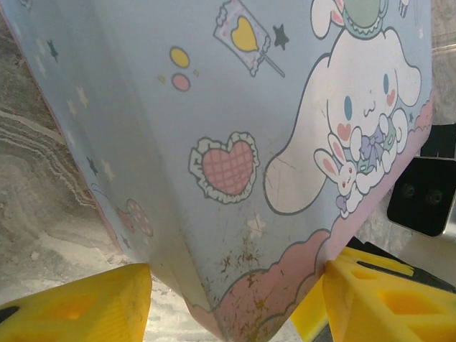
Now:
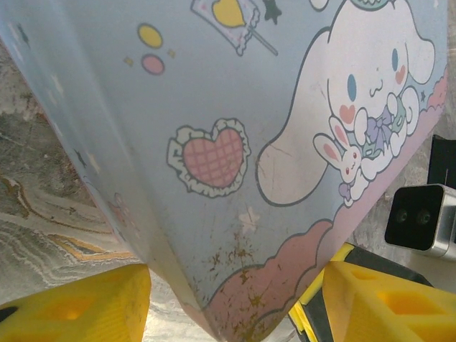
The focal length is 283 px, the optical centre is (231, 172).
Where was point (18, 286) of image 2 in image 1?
[53, 200]
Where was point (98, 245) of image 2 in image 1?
hidden
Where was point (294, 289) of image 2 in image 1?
on the gripper
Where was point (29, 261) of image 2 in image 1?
[64, 178]
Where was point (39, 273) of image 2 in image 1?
[72, 190]
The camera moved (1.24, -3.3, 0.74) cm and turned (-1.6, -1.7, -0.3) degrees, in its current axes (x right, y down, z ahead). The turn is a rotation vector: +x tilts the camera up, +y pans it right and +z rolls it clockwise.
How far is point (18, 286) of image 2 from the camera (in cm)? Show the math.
Match in image 1: (53, 200)
Lens distortion: small
Corrected for the turn = (53, 200) rotated by (1.6, 1.7, 0.3) degrees = (65, 191)
Shift in y = 191 - 286 = -95 px
Pixels from centre = 191 - 172 = 19 px
Depth = (focal length * move down - pixels from centre * move ahead) / shift = (283 * (-3.3) - 19 * 0.74) / (-95) = (-933.9 - 14.06) / (-95) = -947.96 / (-95) = 10.0 cm
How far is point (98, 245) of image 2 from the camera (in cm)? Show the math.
Match in image 1: hidden, so can't triangulate
Depth by eye ≈ 11.4 cm
